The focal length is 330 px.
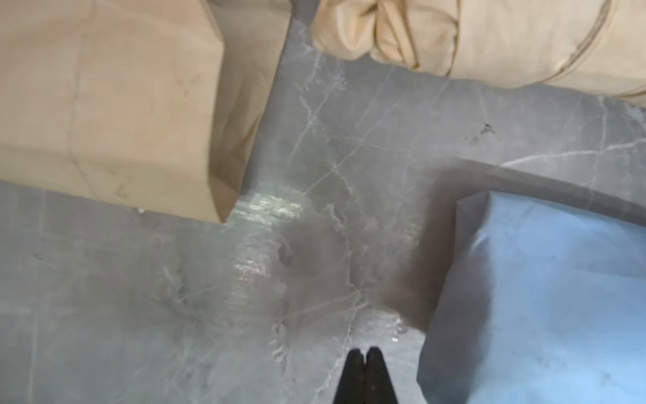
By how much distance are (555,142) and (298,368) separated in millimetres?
130

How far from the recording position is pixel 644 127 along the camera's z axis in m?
0.11

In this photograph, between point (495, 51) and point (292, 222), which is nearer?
point (495, 51)

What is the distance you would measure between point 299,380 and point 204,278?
0.174ft

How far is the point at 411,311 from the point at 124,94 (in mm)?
113

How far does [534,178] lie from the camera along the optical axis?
0.12 metres

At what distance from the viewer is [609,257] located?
0.10 m

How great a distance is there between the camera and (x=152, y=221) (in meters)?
0.13

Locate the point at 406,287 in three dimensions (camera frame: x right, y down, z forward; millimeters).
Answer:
(33, 31, 127)

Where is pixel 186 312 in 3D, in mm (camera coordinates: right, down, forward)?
(-49, 38, 133)

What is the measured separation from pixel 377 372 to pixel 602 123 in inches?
4.71

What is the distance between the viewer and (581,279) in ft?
0.32

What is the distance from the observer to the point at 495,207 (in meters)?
0.10

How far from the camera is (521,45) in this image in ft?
0.23

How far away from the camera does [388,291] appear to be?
0.419 feet

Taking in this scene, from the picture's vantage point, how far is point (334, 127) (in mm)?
118

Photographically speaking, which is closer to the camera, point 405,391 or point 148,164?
point 148,164

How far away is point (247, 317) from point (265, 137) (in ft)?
0.21

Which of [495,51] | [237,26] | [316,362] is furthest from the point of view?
[316,362]

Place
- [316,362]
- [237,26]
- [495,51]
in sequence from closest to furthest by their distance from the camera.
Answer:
[495,51] → [237,26] → [316,362]

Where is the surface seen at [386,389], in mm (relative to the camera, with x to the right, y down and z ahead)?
(15, 41, 78)

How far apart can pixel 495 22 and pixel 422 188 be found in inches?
2.48

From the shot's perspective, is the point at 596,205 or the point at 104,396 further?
the point at 104,396
